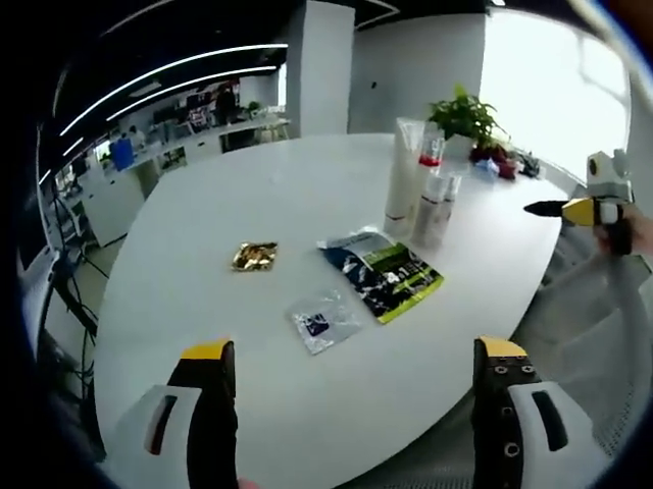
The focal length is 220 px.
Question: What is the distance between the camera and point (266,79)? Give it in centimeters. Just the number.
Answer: 394.2

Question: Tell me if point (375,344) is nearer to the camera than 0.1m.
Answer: no

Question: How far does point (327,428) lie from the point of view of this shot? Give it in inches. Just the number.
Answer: 5.4

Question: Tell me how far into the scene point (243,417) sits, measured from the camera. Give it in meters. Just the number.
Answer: 0.134

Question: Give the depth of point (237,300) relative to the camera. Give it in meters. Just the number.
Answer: 0.238

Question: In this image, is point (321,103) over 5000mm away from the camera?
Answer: no

